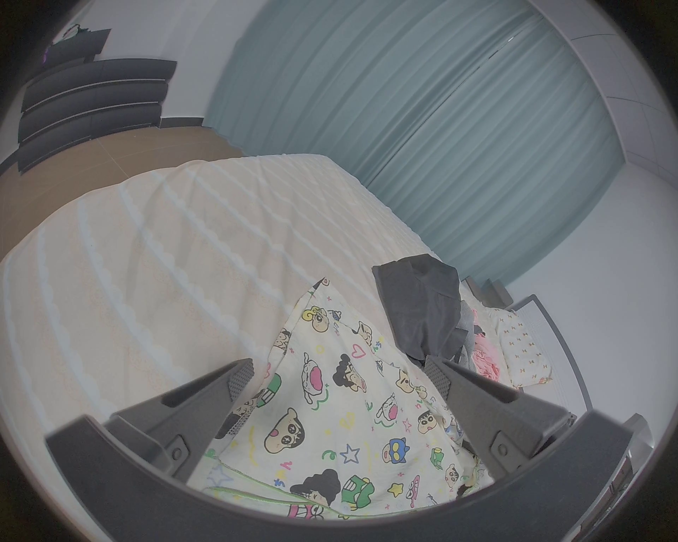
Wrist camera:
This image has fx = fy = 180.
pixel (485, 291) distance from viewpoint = 61 inches.
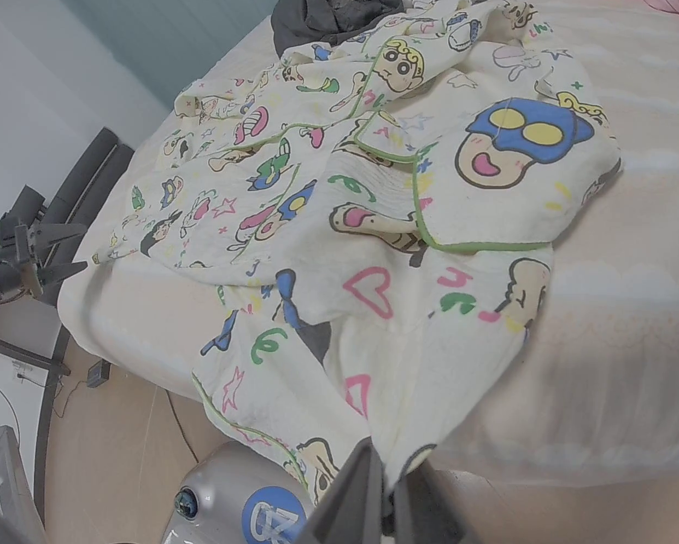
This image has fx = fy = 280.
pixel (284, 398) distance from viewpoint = 4 inches.
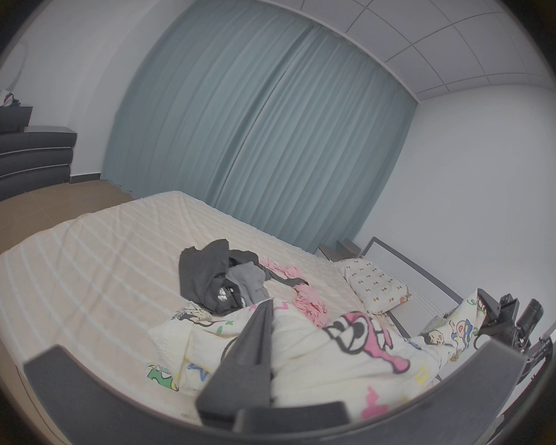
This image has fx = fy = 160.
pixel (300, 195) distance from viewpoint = 65 inches.
